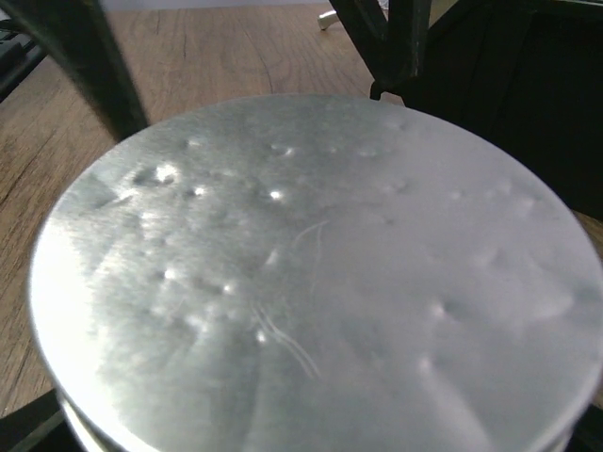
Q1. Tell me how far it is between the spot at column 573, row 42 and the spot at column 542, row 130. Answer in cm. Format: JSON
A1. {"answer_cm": 3.5}

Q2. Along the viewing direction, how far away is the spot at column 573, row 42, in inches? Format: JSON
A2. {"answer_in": 5.0}

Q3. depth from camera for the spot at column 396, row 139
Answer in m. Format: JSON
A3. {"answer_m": 0.074}

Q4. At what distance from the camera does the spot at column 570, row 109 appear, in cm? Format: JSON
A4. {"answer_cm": 14.0}

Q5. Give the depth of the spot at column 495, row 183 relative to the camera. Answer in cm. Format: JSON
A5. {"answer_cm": 6.4}

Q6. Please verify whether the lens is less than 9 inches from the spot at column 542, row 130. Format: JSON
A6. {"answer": true}

